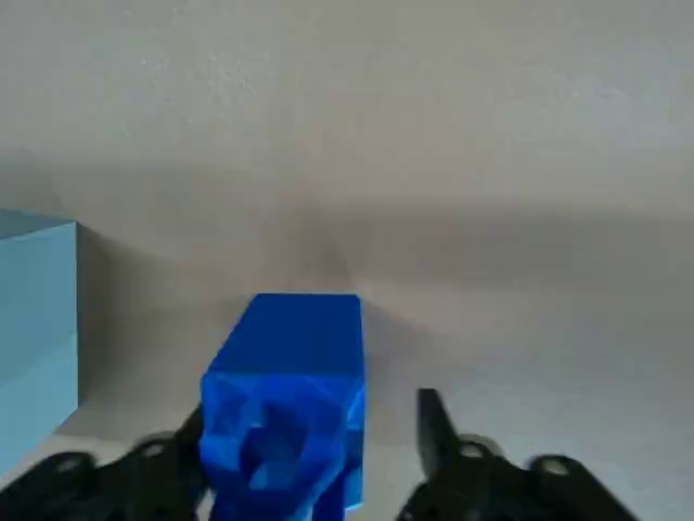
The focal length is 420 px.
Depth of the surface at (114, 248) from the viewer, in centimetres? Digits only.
17.3

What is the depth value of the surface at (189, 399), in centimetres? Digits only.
19.0

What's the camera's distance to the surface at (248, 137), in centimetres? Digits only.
16.1

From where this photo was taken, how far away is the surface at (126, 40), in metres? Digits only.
0.153

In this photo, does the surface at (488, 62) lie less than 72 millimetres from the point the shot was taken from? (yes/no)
no

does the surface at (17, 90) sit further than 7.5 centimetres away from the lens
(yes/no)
yes

